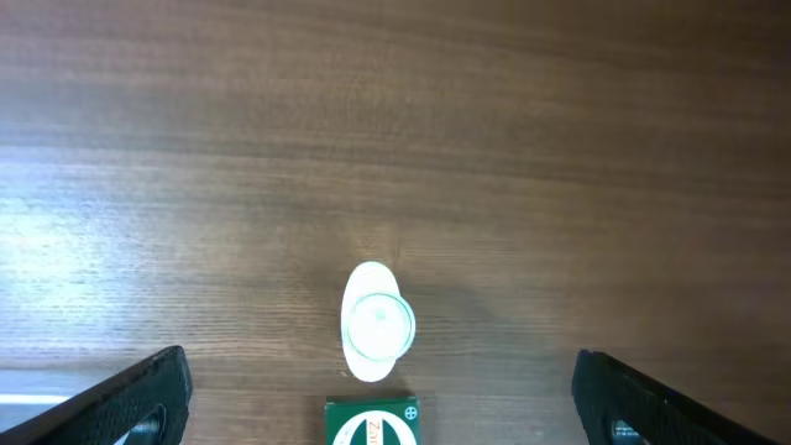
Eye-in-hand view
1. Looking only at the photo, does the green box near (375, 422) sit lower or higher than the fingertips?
Lower
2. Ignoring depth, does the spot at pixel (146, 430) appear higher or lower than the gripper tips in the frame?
Lower
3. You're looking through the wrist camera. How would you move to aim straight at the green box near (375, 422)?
Left 1 cm, then down 16 cm
